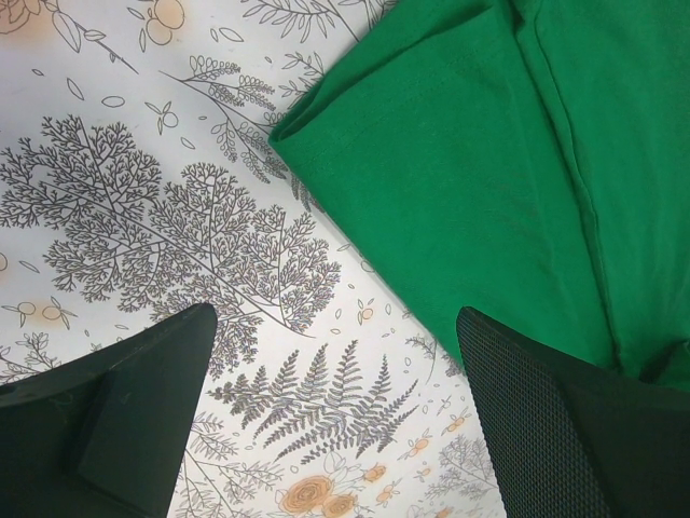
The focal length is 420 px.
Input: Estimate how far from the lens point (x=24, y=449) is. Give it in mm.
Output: Looks like 60 millimetres.
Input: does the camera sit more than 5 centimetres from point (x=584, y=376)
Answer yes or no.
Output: Yes
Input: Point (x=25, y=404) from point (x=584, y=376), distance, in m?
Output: Looks like 0.099 metres.
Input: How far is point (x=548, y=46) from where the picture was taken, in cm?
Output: Maybe 20.8 centimetres.
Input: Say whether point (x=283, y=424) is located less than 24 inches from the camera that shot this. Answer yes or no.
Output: Yes
